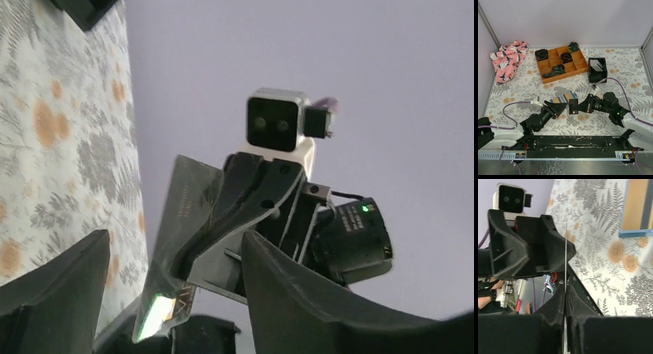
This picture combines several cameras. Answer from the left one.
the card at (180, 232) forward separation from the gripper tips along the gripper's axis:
2cm.
